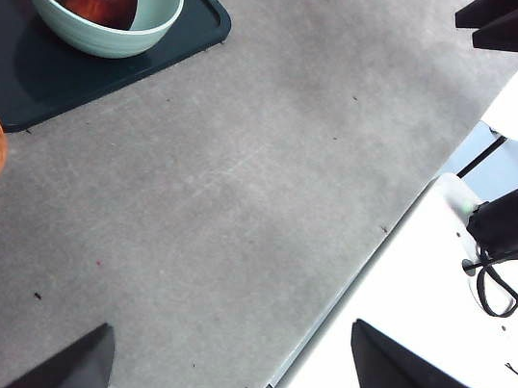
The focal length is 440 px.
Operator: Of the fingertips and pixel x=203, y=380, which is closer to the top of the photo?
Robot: The fingertips
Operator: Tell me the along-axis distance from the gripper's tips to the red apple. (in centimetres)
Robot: About 26.8 centimetres
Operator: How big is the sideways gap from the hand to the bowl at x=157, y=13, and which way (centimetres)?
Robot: Left by 6.7 centimetres
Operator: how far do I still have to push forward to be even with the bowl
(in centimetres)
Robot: About 30.8 centimetres
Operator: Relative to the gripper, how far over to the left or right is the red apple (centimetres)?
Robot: Left by 9.4 centimetres
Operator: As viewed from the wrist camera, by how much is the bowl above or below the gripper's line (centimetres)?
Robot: Up by 11.1 centimetres
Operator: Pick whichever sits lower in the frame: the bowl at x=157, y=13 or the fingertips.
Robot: The fingertips
